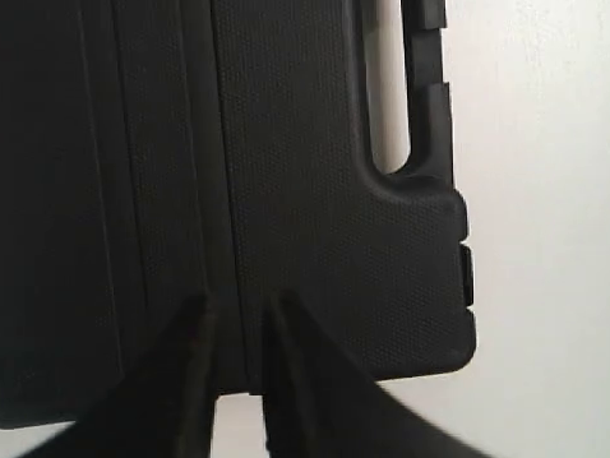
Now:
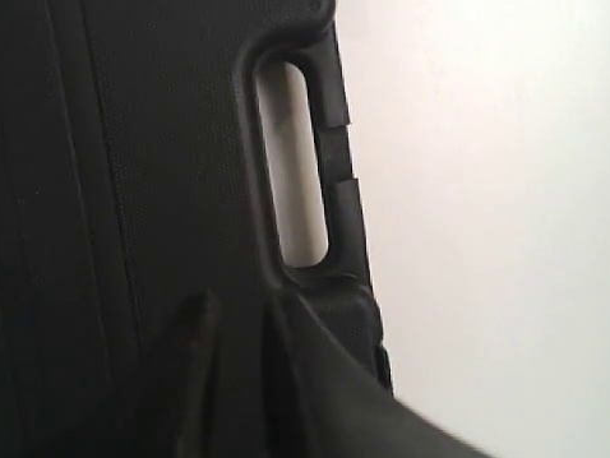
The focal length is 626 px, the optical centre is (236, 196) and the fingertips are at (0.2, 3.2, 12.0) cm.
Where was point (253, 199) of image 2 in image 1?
[353, 109]
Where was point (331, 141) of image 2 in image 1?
[424, 43]
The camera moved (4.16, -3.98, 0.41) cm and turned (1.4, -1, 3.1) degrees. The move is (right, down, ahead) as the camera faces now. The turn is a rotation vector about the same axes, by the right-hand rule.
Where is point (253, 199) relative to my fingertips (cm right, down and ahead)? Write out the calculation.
In image 1: (353, 109)
Lens distortion: small
Corrected for the turn = (353, 109) rotated by (-1.4, 1, -3.1) degrees = (359, 118)
Disparity in x = 359 - 253 = 106 px
Pixels from centre = 359 - 236 = 123 px
Depth = (focal length * move right - pixels from centre * move ahead) / disparity = (626 * 4.16 - 123 * 0.41) / 106 = (2604.16 - 50.43) / 106 = 2553.73 / 106 = 24.1 cm
Right of the camera = (x - centre x) * depth / focal length = (253 - 236) * 24.1 / 626 = 0.7 cm
Down from the camera = (y - centre y) * depth / focal length = (199 - 196) * 24.1 / 626 = 0.1 cm
Offset = (right, down, depth) - fingertips = (0.7, 0.1, 24.1) - (0.2, 3.2, 12.0) = (0.5, -3.1, 12.1) cm
If I closed now, would that point be between the fingertips? no
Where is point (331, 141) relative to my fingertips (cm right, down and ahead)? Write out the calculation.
In image 1: (424, 43)
Lens distortion: small
Corrected for the turn = (424, 43) rotated by (-1.4, 1, -3.1) degrees = (427, 48)
Disparity in x = 427 - 331 = 96 px
Pixels from centre = 427 - 236 = 191 px
Depth = (focal length * move right - pixels from centre * move ahead) / disparity = (626 * 4.16 - 191 * 0.41) / 96 = (2604.16 - 78.31) / 96 = 2525.85 / 96 = 26.3 cm
Right of the camera = (x - centre x) * depth / focal length = (331 - 236) * 26.3 / 626 = 4.0 cm
Down from the camera = (y - centre y) * depth / focal length = (141 - 196) * 26.3 / 626 = -2.3 cm
Offset = (right, down, depth) - fingertips = (4.0, -2.3, 26.3) - (0.2, 3.2, 12.0) = (3.8, -5.5, 14.3) cm
If I closed now, would that point be between the fingertips? no
